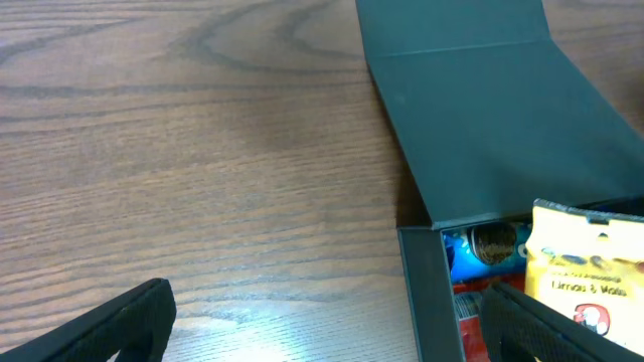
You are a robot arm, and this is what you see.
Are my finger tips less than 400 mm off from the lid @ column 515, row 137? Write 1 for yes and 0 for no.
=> 1
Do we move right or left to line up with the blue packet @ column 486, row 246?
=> right
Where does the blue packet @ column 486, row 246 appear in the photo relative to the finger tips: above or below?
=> above
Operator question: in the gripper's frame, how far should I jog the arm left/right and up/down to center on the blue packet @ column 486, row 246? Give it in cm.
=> right 13.0 cm and down 8.9 cm
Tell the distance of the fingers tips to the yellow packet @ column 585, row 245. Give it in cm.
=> roughly 18.0 cm
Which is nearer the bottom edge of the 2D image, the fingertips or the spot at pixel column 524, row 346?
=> the spot at pixel column 524, row 346
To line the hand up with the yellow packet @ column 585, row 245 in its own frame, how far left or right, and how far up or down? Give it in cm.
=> right 15.4 cm and down 4.5 cm
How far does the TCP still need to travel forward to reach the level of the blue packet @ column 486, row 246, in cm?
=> roughly 13.9 cm
